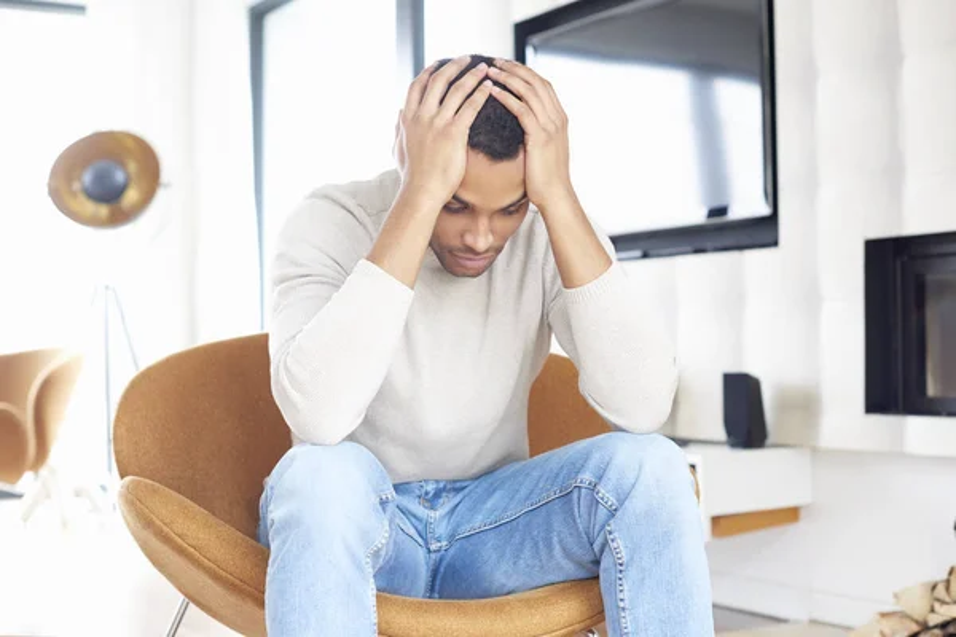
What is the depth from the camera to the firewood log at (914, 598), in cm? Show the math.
Edges: (894, 600), (933, 600)
True span across the line of sight: about 8.1 cm
Span in the image = 933 - 894 = 39 px
Focal length: about 1200 px
Distance from the camera = focal length * true span / span in the image = 1200 * 8.1 / 39 = 249.2 cm
